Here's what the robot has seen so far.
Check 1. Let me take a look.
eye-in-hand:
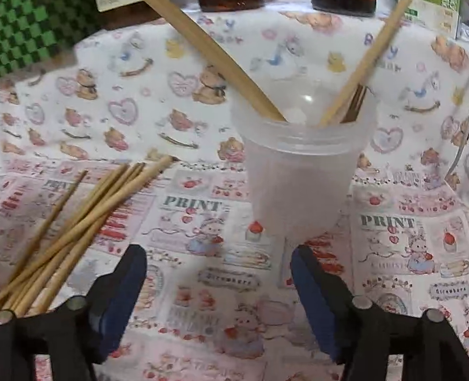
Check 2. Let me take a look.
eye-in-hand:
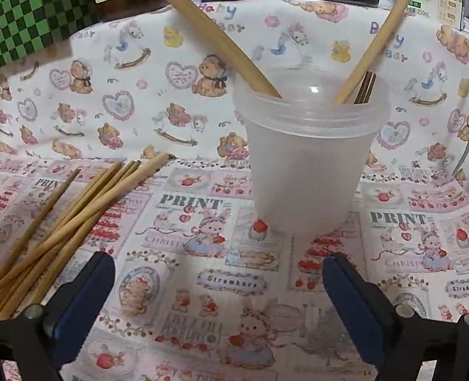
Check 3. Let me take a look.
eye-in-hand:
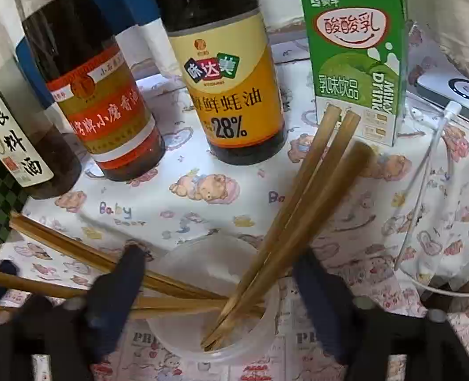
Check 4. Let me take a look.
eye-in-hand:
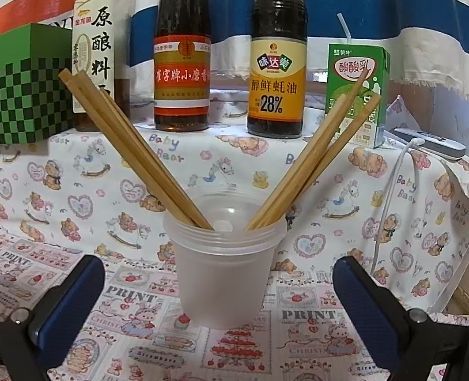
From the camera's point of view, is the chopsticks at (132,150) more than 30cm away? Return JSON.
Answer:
{"answer": false}
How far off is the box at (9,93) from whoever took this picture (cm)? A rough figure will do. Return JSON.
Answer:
{"answer_cm": 20}
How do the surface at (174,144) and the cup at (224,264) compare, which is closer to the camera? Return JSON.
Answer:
{"answer": "cup at (224,264)"}
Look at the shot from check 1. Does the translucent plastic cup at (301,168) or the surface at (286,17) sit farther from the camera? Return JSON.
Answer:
{"answer": "surface at (286,17)"}
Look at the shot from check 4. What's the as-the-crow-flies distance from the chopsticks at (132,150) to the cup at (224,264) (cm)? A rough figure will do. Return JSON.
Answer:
{"answer_cm": 10}
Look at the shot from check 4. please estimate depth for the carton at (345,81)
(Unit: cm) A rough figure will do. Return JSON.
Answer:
{"answer_cm": 25}
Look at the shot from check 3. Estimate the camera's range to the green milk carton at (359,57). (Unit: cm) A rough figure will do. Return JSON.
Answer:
{"answer_cm": 14}
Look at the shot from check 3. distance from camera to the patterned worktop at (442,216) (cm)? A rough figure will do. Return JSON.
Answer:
{"answer_cm": 19}
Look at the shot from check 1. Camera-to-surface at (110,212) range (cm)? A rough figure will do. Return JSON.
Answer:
{"answer_cm": 23}
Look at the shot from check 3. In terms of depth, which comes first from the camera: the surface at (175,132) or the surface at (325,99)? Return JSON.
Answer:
{"answer": "surface at (325,99)"}
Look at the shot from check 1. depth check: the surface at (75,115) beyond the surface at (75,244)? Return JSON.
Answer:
{"answer": true}
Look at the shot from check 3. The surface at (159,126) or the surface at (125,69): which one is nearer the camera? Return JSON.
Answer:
{"answer": "surface at (125,69)"}
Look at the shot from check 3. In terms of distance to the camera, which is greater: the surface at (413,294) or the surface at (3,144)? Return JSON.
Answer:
{"answer": "surface at (413,294)"}
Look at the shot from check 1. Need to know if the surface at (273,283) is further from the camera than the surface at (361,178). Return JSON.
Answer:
{"answer": false}
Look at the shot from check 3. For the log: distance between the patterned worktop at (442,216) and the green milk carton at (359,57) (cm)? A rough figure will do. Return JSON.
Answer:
{"answer_cm": 16}
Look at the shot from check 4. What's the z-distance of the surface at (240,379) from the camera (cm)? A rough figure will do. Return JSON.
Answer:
{"answer_cm": 16}
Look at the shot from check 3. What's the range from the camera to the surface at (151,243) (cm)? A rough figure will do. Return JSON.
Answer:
{"answer_cm": 22}
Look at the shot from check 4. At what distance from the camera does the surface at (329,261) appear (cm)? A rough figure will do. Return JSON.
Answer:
{"answer_cm": 29}
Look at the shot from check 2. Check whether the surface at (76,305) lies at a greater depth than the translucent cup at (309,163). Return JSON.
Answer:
{"answer": false}
